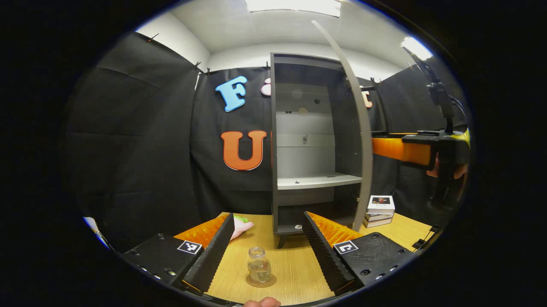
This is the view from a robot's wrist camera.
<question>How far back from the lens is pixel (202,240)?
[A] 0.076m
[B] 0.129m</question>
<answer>A</answer>
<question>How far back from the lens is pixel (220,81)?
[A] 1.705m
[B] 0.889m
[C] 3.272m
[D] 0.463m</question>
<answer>B</answer>
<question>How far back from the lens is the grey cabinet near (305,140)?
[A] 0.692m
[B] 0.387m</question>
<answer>A</answer>
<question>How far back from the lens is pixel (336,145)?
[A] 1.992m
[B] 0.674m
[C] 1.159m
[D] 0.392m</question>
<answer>B</answer>
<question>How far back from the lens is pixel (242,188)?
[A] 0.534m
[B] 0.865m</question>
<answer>B</answer>
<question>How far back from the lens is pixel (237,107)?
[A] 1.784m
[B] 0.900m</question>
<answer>B</answer>
